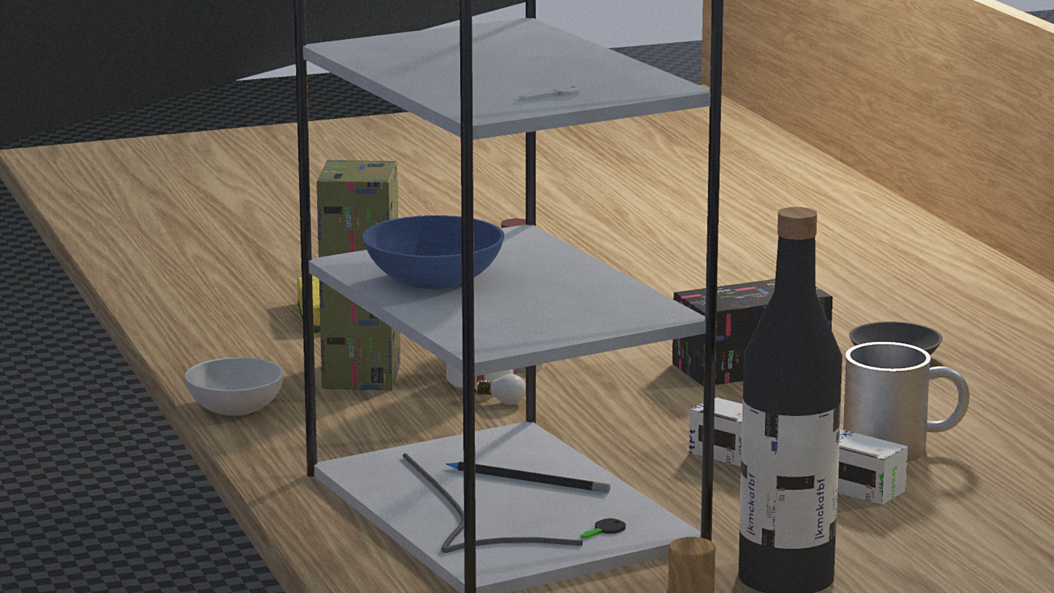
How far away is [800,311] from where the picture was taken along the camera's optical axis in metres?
2.122

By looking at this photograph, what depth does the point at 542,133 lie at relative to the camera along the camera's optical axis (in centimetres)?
349.0

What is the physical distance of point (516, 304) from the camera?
224.0 centimetres

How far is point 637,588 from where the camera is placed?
7.184 feet

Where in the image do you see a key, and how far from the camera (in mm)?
(605, 527), 2269 mm

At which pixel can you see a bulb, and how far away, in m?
(504, 389), 2.562 m

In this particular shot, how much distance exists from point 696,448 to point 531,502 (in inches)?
7.72

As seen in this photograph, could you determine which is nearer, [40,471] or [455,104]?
[455,104]

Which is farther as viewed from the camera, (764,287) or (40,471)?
(40,471)

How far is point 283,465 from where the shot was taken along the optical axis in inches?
95.91

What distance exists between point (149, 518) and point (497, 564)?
2243 millimetres

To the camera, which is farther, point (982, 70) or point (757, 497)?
point (982, 70)

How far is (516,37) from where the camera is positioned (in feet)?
7.615

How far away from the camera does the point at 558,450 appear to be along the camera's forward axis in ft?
8.008

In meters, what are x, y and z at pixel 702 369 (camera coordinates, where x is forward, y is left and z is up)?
(2.618, -0.165, -0.068)

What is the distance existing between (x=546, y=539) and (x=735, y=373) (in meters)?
0.444

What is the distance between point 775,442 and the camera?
2.140 meters

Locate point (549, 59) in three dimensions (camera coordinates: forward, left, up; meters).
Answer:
(2.248, -0.019, 0.191)

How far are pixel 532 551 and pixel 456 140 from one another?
4.245 ft
